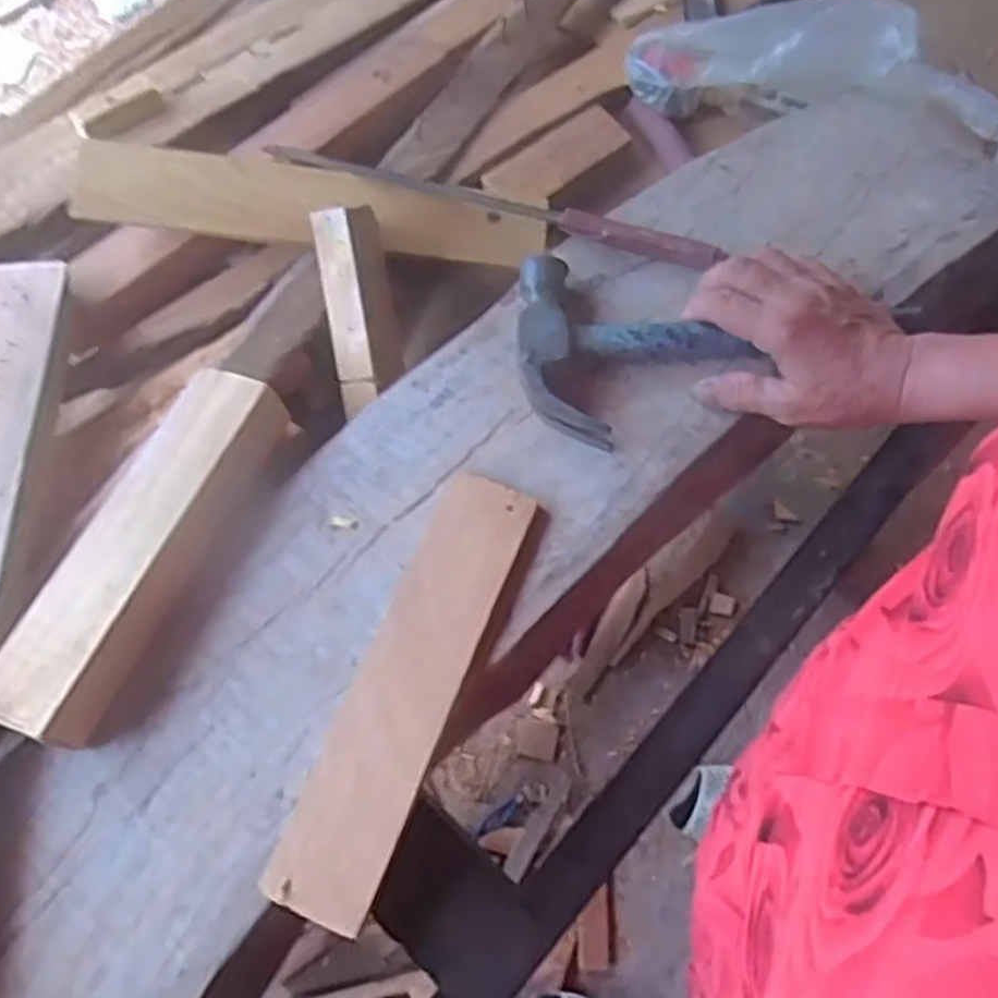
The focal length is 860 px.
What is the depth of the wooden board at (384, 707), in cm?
41.7
